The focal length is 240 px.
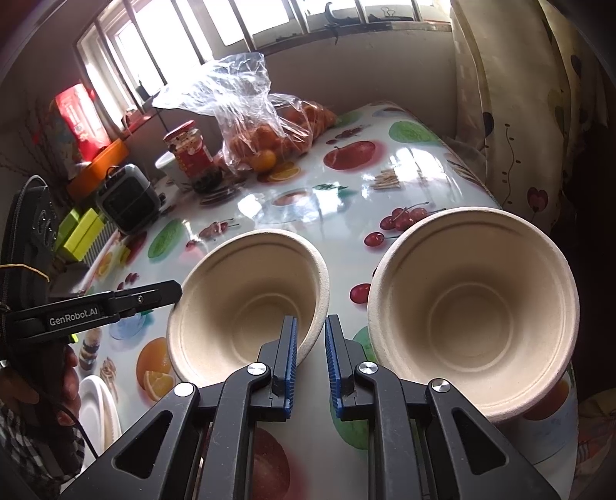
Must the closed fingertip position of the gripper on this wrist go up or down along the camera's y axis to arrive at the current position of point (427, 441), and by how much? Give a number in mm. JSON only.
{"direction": "down", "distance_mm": 22}

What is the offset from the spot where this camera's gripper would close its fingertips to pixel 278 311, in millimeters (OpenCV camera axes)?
(-25, 4, 62)

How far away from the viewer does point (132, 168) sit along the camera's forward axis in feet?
1.153

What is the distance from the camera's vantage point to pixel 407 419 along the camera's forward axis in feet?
0.169

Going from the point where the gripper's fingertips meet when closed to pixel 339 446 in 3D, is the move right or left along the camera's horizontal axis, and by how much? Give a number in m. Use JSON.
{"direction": "right", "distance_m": 0.019}

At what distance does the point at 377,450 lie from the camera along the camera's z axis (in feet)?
0.145

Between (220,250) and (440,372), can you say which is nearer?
(440,372)

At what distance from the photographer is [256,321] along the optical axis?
7.60 inches

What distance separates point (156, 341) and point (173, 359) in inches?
4.50

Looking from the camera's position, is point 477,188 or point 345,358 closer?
point 345,358

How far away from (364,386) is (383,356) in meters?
0.036

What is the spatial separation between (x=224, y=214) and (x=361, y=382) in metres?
0.312

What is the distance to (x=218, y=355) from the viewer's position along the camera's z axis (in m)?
0.166

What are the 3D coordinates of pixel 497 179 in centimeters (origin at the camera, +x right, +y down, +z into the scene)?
(31.9, -13.7, 28.4)

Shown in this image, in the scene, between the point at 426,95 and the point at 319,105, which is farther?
the point at 426,95

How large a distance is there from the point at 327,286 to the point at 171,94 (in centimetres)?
49.4

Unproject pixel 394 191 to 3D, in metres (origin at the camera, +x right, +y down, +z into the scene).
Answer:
(0.096, -0.077, 0.242)

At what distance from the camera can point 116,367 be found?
20.8 cm

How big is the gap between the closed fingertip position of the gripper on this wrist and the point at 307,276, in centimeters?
4.5

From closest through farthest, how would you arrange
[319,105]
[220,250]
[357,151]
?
1. [220,250]
2. [357,151]
3. [319,105]

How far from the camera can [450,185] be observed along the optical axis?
214 mm

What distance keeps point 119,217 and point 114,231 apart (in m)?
0.248

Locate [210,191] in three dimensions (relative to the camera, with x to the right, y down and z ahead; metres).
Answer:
(-0.180, -0.131, 0.402)

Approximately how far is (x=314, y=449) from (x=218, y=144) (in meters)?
0.730

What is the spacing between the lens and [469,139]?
17.21 inches

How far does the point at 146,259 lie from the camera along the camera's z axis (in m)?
0.331

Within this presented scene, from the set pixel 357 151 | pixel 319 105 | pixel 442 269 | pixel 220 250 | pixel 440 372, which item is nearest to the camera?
pixel 440 372
